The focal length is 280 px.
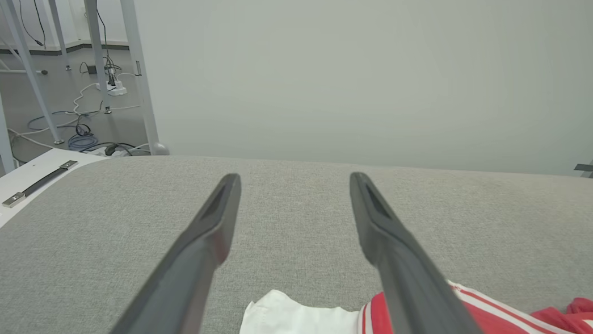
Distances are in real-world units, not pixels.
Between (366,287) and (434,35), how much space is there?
1.762 feet

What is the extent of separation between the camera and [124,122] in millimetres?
1343

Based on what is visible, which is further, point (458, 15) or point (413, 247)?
point (458, 15)

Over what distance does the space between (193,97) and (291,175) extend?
365mm

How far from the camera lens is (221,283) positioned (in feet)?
0.858

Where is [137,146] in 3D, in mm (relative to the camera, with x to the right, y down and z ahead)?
(-649, -83, 1094)

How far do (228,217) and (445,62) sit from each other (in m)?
0.667

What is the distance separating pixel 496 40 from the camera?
0.580m

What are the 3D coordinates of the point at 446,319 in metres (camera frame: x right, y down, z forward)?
(0.031, 0.031, 0.057)

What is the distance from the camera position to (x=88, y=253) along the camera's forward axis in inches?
10.94

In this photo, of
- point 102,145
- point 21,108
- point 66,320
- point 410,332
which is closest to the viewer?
point 410,332

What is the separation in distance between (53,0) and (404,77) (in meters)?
2.312

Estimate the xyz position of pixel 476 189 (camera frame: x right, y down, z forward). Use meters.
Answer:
(0.288, 0.036, 0.452)

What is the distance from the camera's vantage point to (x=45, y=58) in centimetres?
194.1

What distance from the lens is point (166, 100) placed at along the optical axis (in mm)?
649

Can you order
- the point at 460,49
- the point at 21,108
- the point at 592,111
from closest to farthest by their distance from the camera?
the point at 460,49, the point at 592,111, the point at 21,108

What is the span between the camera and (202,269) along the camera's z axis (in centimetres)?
6.9

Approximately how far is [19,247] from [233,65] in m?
0.481

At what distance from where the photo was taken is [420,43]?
58.2cm

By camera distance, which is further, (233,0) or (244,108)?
(244,108)

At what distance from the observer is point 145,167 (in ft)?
1.411

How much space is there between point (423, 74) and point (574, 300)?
1.599 feet
